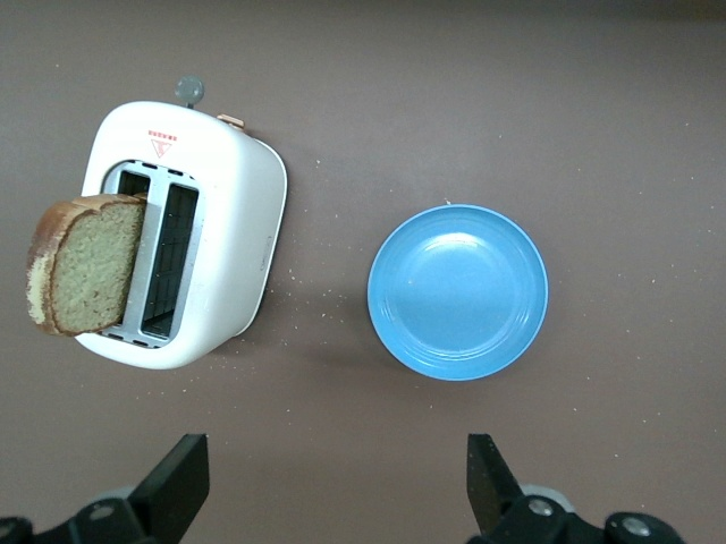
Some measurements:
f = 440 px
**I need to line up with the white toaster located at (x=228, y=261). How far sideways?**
Left: 0.106 m.

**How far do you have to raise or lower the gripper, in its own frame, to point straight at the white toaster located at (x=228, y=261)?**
Up: 0.058 m.

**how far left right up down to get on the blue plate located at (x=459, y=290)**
Right: 0.115 m, then up: 0.017 m.

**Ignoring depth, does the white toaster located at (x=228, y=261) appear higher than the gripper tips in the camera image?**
Yes.

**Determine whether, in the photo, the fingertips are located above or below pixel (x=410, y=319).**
Below.

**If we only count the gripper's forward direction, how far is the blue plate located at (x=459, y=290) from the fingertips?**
0.339 m.

